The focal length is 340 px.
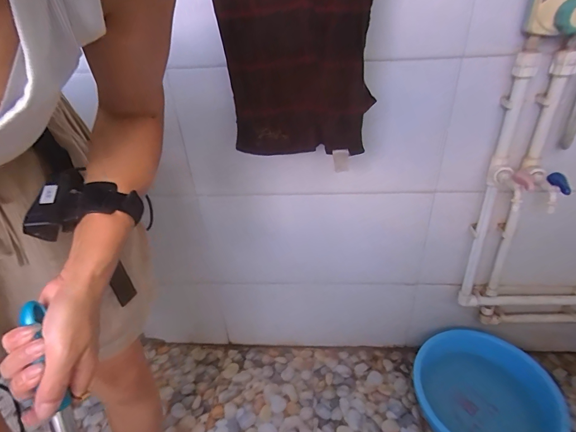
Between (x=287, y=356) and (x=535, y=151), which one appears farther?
(x=287, y=356)

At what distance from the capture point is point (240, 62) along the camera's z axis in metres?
0.590

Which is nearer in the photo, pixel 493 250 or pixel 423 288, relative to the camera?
pixel 493 250

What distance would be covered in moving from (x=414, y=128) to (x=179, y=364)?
1045mm

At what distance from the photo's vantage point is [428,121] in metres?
0.741

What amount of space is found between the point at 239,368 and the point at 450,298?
28.27 inches

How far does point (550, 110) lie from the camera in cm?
63.5

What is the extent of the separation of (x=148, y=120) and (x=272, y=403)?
92.0cm

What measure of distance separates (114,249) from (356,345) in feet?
3.315

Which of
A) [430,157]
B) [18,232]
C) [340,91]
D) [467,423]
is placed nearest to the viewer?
[18,232]

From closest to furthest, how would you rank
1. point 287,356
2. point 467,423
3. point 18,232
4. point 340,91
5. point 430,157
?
point 18,232 → point 340,91 → point 430,157 → point 467,423 → point 287,356

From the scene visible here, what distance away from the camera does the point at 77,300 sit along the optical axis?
0.306 metres

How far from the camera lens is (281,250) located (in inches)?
41.65

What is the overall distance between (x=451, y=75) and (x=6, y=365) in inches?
31.31

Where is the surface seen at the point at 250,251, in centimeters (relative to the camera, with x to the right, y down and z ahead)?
(-11.7, 11.4, 106.9)

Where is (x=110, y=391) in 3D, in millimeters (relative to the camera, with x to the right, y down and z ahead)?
(-311, 310, 597)

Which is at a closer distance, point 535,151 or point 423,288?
point 535,151

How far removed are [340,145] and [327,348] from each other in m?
0.795

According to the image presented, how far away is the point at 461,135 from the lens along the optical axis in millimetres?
720

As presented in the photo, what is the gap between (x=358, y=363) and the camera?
1105mm

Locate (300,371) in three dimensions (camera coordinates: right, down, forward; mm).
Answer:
(41, 502, 1077)

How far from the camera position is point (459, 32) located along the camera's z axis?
62.3 cm

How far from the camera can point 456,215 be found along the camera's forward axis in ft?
2.698
